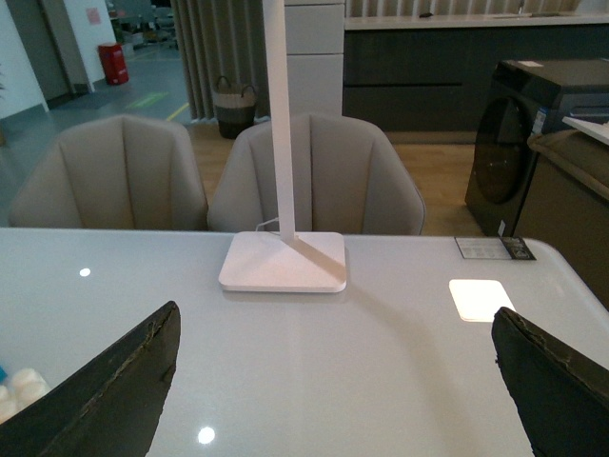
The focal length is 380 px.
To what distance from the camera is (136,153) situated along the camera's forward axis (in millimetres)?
939

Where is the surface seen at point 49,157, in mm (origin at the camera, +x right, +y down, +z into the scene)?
(-626, -185, 922)

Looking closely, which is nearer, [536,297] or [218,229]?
[536,297]

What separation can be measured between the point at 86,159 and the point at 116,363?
102.4 centimetres

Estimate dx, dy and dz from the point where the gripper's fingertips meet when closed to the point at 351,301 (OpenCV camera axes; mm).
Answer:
(71, 93, 540)

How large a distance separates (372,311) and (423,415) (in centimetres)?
18.5

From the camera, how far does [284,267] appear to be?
2.297 feet

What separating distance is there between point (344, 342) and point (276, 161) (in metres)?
0.317

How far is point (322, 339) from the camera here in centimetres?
57.4

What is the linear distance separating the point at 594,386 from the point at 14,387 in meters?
0.617

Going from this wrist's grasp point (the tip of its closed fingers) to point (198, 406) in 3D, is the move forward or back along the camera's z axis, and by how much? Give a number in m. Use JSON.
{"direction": "forward", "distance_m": 0.384}

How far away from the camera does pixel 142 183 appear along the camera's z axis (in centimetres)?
95.4

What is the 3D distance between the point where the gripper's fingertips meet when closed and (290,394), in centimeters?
44.1

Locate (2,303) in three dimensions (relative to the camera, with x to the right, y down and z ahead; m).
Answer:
(-0.520, 0.121, 0.645)

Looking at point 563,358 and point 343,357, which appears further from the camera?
point 343,357

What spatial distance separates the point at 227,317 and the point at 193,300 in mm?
77

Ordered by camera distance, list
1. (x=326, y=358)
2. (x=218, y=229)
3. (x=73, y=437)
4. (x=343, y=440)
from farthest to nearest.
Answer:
(x=218, y=229) > (x=326, y=358) > (x=343, y=440) > (x=73, y=437)

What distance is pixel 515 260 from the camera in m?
0.728

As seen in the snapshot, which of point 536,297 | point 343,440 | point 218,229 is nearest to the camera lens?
point 343,440

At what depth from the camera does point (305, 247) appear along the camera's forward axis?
0.753 meters

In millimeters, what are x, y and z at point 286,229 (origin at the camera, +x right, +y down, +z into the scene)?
(-35, -6, 747)

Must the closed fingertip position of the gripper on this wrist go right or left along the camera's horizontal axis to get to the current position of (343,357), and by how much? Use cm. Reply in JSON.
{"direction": "right", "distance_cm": 4.7}

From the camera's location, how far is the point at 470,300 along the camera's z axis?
63.9 centimetres

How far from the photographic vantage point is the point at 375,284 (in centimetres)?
67.7

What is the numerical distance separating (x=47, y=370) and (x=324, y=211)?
66.8 centimetres

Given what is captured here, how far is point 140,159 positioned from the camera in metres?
0.940

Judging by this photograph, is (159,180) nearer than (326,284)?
No
